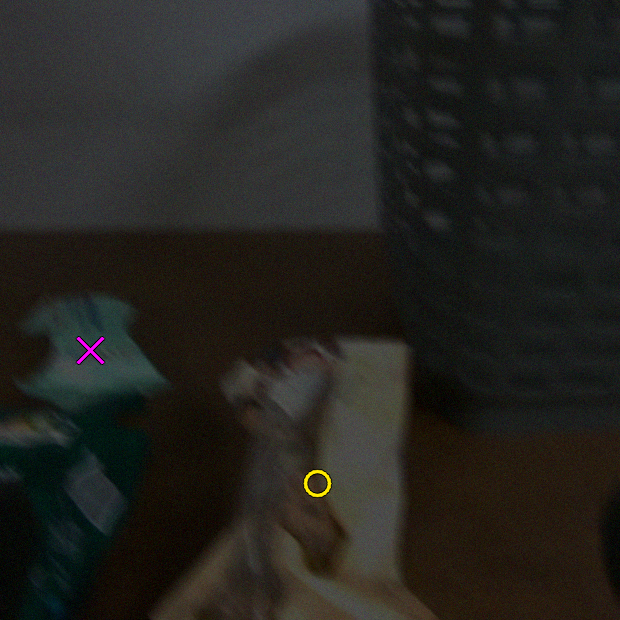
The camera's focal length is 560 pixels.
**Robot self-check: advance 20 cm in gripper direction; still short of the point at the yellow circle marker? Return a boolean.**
False

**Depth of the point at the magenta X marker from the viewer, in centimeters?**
35.2

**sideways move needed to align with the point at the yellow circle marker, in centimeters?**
left 0.8

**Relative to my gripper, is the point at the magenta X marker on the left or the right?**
left

